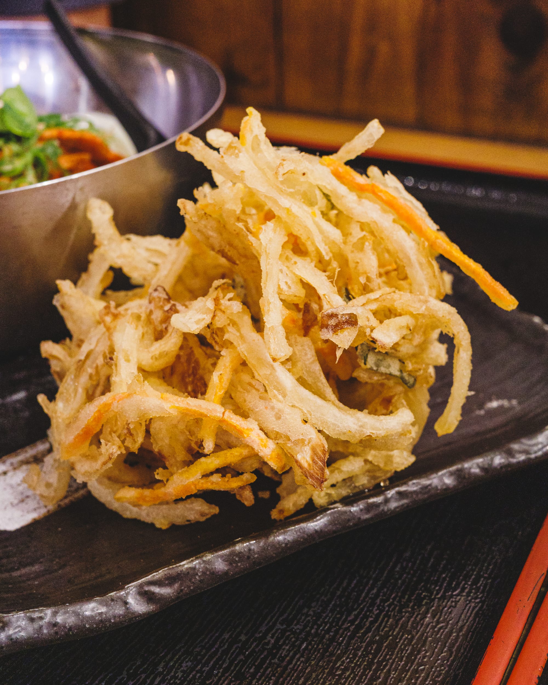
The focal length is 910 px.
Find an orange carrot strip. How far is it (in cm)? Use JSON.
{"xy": [424, 232], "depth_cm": 22.5}
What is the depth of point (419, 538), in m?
0.231
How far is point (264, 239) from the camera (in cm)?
21.5
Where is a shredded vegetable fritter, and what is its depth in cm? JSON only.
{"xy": [255, 337], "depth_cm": 21.4}
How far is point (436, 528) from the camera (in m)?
0.233
